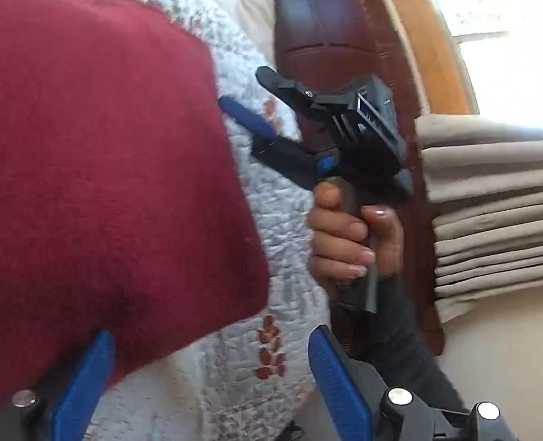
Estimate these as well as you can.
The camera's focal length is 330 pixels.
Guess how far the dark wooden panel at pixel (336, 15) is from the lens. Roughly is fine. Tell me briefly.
I'd estimate 92 cm.
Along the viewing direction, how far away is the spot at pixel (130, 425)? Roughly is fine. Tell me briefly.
The camera is 18 cm from the spot at pixel (130, 425).
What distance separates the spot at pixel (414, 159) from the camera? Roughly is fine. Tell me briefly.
The camera is 90 cm from the spot at pixel (414, 159).
